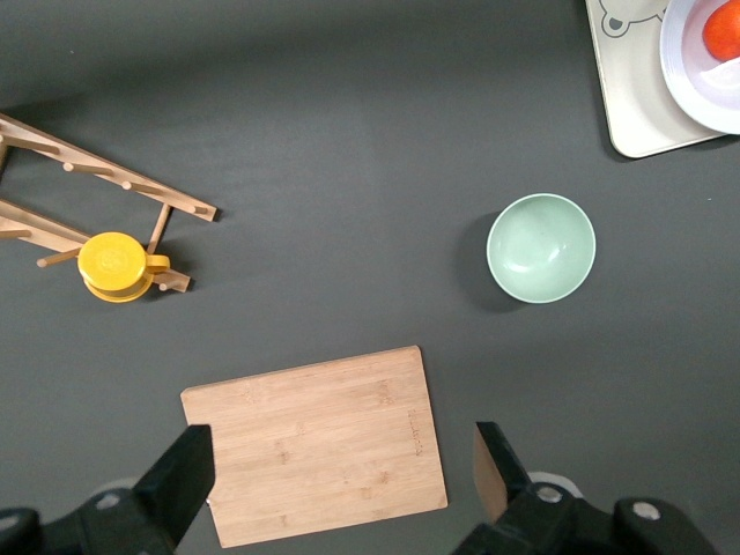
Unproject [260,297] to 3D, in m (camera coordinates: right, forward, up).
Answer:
(-0.152, 0.605, -0.021)

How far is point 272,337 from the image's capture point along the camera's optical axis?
61.2cm

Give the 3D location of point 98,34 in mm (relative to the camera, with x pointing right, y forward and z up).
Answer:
(-346, 560, 313)

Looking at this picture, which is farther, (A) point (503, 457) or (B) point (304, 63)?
(B) point (304, 63)

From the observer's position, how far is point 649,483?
64.5 cm

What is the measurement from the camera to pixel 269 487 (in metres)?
0.63

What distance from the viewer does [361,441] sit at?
2.030 feet

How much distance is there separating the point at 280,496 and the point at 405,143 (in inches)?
20.27

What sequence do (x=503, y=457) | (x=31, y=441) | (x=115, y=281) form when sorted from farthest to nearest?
(x=31, y=441), (x=115, y=281), (x=503, y=457)

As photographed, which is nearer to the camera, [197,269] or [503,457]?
[503,457]

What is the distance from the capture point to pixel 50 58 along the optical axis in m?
0.56

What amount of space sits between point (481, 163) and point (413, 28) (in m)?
0.19

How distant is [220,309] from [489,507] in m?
0.53

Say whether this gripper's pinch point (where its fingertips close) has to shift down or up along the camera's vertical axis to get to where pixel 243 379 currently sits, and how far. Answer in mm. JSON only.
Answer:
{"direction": "down", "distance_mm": 70}

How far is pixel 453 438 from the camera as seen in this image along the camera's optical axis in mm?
632

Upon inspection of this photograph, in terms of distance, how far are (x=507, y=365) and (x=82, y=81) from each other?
2.204ft

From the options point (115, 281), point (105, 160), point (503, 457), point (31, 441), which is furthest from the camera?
point (31, 441)

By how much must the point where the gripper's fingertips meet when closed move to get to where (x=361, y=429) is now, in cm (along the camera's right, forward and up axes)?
(-0.6, 45.2, -14.0)

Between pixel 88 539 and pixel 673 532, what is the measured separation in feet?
0.39

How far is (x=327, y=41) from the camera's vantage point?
56.6 centimetres

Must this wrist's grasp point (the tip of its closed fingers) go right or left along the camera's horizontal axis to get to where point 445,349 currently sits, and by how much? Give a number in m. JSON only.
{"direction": "right", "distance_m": 0.110}

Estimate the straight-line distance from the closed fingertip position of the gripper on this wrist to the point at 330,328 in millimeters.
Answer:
450

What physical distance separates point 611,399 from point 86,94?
0.81 metres

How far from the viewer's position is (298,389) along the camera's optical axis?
60.9 centimetres

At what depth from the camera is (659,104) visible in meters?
0.58

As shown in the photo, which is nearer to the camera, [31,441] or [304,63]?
[304,63]

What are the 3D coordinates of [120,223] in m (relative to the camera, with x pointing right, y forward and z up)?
(-0.335, 0.590, 0.078)
